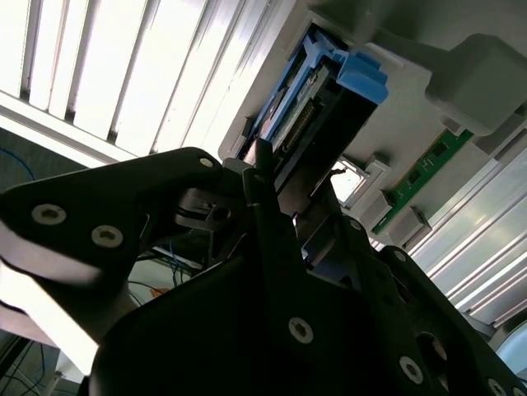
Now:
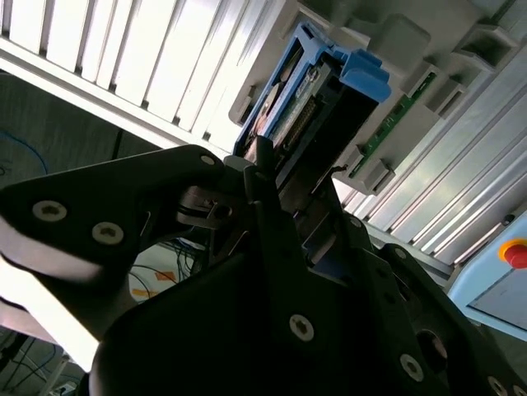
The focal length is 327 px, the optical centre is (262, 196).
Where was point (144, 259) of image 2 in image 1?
[140, 276]
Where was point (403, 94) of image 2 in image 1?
[446, 129]
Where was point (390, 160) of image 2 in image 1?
[424, 207]
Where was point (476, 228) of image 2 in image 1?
[525, 285]
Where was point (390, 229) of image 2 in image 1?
hidden
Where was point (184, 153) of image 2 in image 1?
on the gripper
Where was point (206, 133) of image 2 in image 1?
hidden
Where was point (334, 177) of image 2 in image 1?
hidden
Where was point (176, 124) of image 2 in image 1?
hidden
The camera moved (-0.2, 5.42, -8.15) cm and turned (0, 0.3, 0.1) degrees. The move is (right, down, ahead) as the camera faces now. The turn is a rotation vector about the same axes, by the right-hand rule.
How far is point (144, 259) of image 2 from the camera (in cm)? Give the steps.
Same point in image 1: (140, 276)
Lens distortion: small
With the camera's turn undone = (140, 276) rotated by (0, -0.3, -0.1) degrees = (138, 276)
Parallax in y = 276 − 259 = 17 px
Pixels from centre = 276 − 196 = 80 px
Depth = (focal length × move down − pixels from centre × move ahead) ÷ parallax = (327 × 5.42 − 80 × (-8.15)) ÷ 17 = (1772.34 − (-652)) ÷ 17 = 2424.34 ÷ 17 = 142.6 cm
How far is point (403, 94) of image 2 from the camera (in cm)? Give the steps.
Same point in image 1: (446, 129)
Lens distortion: small
With the camera's turn undone = (446, 129) rotated by (0, -0.3, -0.1) degrees = (444, 129)
Parallax in x = 444 − 403 = 41 px
Pixels from centre = 444 − 262 = 182 px
Depth = (focal length × move right − pixels from centre × move ahead) ÷ parallax = (327 × (-0.2) − 182 × (-8.15)) ÷ 41 = (-65.4 − (-1483.3)) ÷ 41 = 1417.9 ÷ 41 = 34.6 cm
